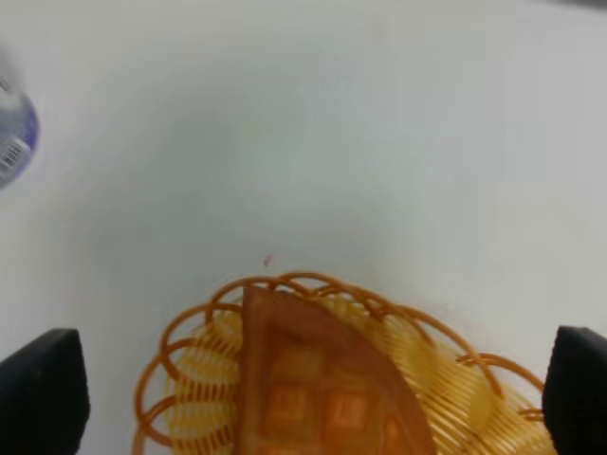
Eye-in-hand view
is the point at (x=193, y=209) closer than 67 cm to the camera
yes
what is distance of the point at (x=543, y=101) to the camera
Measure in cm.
29.3 cm from the camera.
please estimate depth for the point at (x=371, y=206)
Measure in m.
Its depth is about 0.291 m.
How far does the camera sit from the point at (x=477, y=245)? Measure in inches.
Maybe 10.9 in.
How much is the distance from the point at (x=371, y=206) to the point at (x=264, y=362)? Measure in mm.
Roughly 102 mm in a straight line.
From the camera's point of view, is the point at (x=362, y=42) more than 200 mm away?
yes
